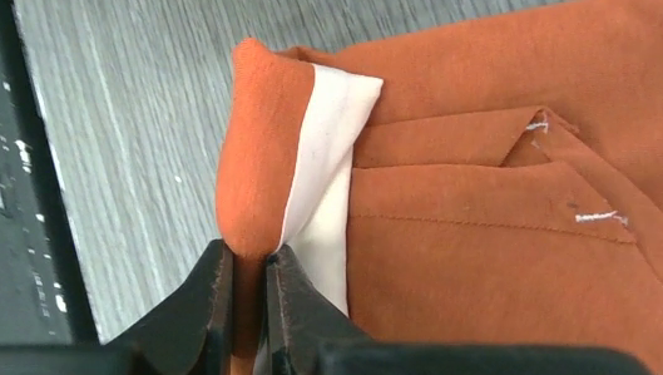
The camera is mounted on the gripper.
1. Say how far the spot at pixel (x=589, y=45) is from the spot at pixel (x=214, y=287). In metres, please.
Roughly 0.105 m
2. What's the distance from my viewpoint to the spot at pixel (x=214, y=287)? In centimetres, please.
Roughly 10.5 cm
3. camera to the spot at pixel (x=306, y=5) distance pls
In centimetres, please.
Roughly 16.3 cm
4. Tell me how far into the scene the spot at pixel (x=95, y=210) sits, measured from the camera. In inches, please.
Roughly 7.1 in
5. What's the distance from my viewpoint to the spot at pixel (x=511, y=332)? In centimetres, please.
Roughly 13.8 cm
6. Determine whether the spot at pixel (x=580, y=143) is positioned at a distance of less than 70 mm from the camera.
No
